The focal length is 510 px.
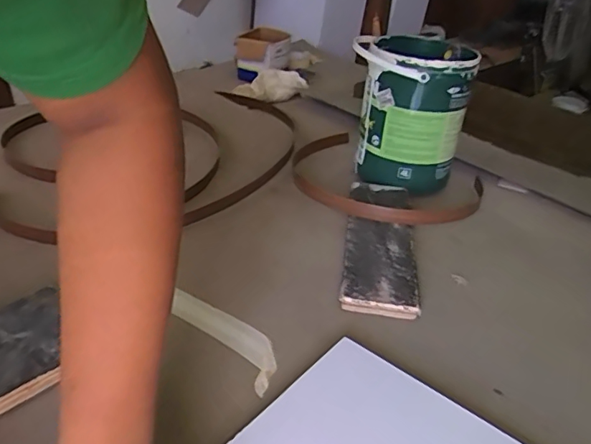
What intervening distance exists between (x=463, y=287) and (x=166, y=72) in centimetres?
46.6

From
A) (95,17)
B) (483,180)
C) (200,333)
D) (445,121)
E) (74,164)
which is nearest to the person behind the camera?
(95,17)

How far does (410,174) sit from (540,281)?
10.58 inches

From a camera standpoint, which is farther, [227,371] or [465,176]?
[465,176]

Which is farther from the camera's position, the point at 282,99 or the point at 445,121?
the point at 282,99

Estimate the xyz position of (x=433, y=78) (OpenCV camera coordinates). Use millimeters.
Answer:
(203, -211, 751)

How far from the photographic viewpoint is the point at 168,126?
34.8 cm

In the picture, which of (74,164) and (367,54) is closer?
(74,164)

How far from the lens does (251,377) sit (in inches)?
20.35

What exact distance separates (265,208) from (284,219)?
0.149 ft

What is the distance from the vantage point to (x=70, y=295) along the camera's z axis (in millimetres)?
341

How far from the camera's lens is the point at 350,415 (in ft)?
1.718

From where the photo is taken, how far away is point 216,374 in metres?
0.526

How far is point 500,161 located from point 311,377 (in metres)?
0.695

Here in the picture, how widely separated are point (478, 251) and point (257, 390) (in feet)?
1.275

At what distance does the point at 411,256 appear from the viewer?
668 millimetres

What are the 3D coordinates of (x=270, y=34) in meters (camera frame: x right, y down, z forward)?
(-0.065, -0.496, 1.363)

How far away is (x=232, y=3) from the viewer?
197.0 centimetres

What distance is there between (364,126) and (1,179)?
0.584 metres

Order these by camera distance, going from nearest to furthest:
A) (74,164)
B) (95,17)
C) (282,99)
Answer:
(95,17), (74,164), (282,99)

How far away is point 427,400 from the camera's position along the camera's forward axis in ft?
1.587

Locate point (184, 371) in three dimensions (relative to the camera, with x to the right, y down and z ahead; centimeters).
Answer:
(-11.5, 15.5, 53.7)

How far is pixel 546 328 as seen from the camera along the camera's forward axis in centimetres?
61.6
